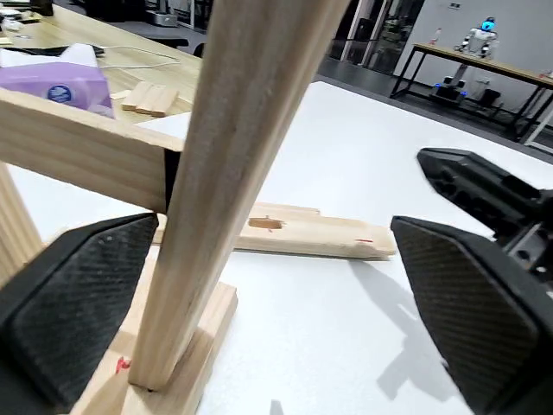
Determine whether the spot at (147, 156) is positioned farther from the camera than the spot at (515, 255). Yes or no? No.
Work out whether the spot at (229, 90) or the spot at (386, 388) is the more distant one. The spot at (386, 388).
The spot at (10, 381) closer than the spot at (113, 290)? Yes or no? Yes.
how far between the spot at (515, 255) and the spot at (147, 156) 20.4 cm.
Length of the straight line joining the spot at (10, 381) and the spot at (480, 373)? 9.2 cm.
